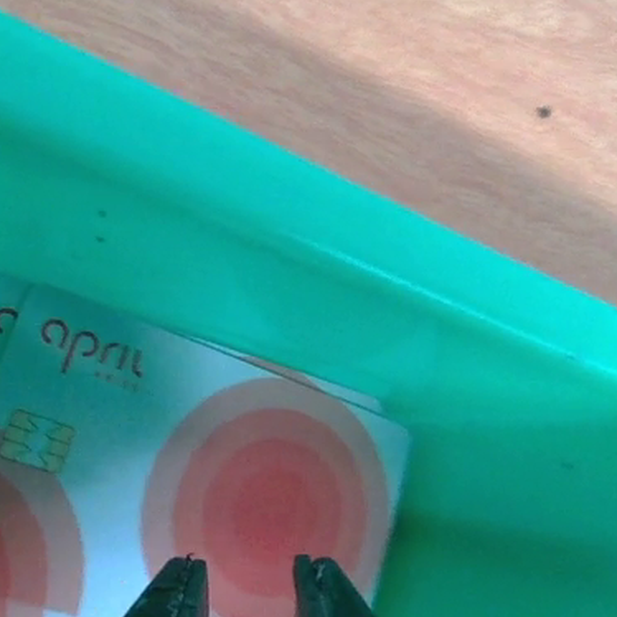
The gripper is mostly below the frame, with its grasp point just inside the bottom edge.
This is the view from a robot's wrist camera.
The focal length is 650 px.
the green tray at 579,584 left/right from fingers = 5.1 cm right.
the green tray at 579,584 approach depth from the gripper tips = 0.5 cm.
